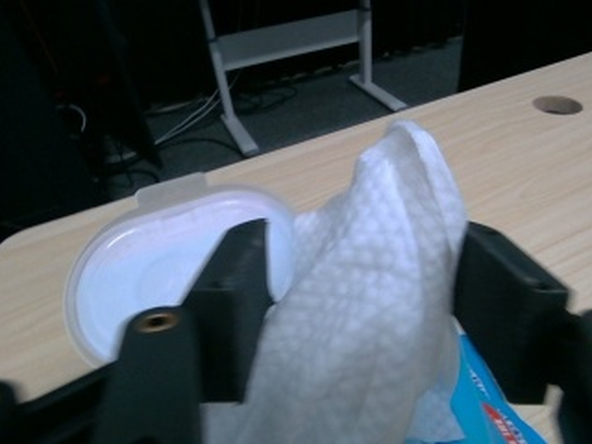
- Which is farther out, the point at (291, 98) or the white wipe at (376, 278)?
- Between the white wipe at (376, 278) and the point at (291, 98), the one that lies farther from the camera is the point at (291, 98).
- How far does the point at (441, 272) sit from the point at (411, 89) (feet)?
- A string stretched from the point at (411, 89) to the point at (441, 272) would measure 7.2 feet.
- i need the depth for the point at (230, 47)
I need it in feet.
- The camera sees the point at (230, 47) at a depth of 5.9 feet.
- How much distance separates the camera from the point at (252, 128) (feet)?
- The distance from the camera to the point at (252, 128) is 6.4 feet.
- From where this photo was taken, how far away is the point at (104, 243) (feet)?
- The depth of the point at (104, 243) is 0.5 feet.
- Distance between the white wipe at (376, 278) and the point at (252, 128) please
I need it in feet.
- The white wipe at (376, 278) and the point at (252, 128) sit about 6.3 feet from each other.
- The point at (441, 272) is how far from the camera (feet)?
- The camera is separated from the point at (441, 272) by 0.3 feet.
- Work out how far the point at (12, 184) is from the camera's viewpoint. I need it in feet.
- From the viewpoint of this photo, the point at (12, 184) is 4.3 feet away.
